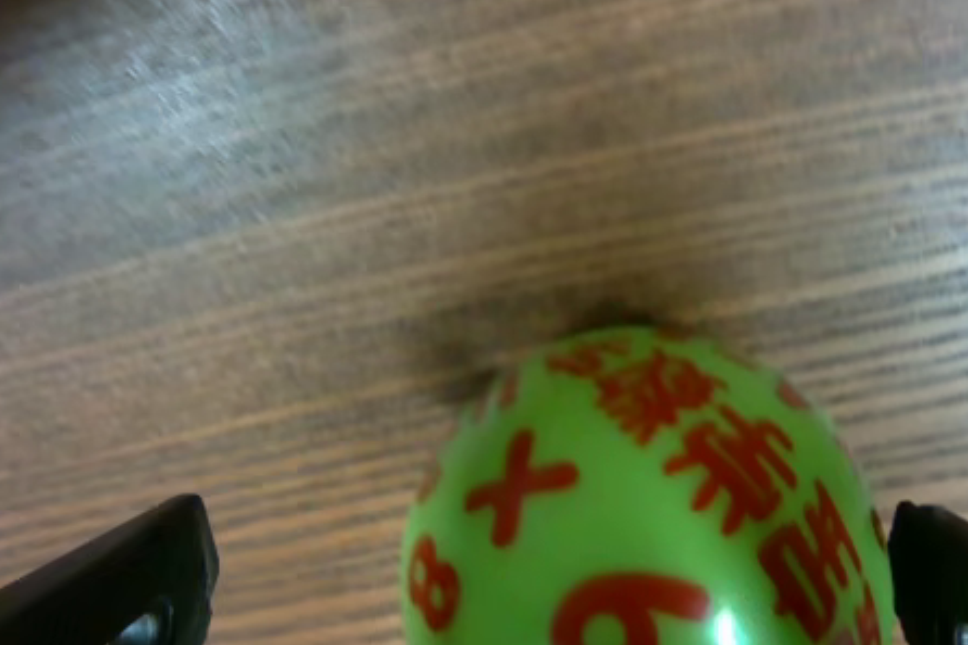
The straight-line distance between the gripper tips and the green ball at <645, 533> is 3 cm.
